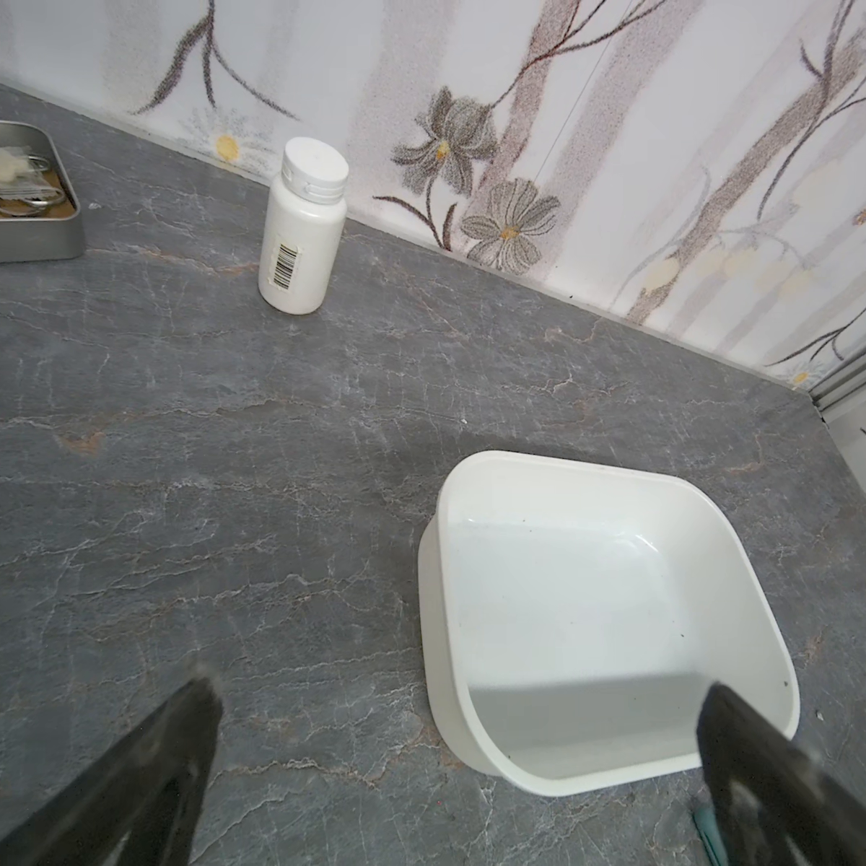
Given a maximum jaw aperture of 10 centimetres, is the white bottle narrow enough to be grasped between the jaws? Return a boolean.
true
Seen from the wrist camera, is moving the metal tray seen at [52, 239] toward the white rounded plastic storage box seen at [595, 602] a move to the right or to the left?
right
In this wrist-camera shot, is the white bottle to the right or the left of the metal tray seen at [52, 239]?
right
Say whether the white rounded plastic storage box seen at [595, 602] appears up or down from the metal tray seen at [52, 239] in the image.
down
